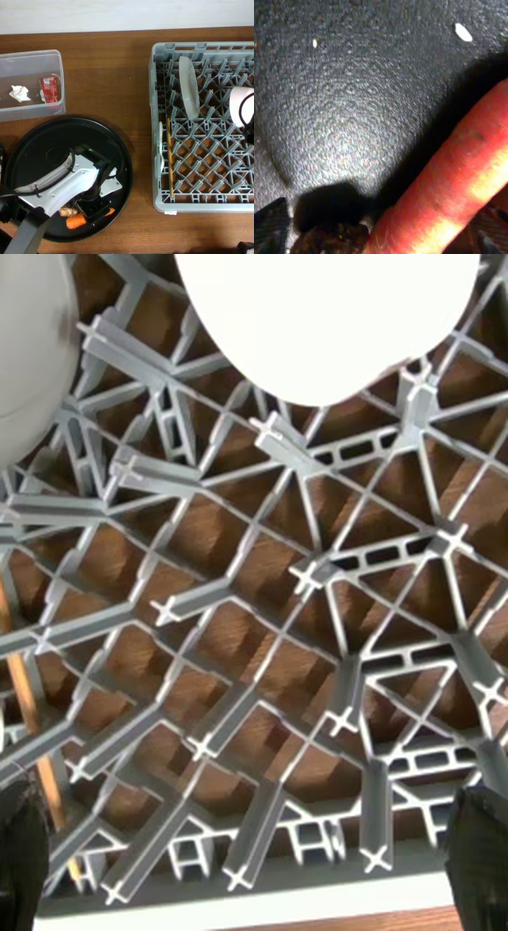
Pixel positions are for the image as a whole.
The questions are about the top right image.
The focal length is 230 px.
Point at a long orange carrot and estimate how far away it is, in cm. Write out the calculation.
Location: (473, 162)
Edges: (448, 138), (501, 189)
Span in the image = √((501 - 448)² + (189 - 138)²) = 74 px
Actual span ≈ 2.3 cm
Depth = focal length · actual span / span in the image = 230 · 2.3 / 74 = 7.1 cm
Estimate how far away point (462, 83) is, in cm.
7.2
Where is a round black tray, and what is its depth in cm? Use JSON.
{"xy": [295, 106], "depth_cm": 7.3}
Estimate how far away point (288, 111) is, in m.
0.074
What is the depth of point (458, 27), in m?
0.060
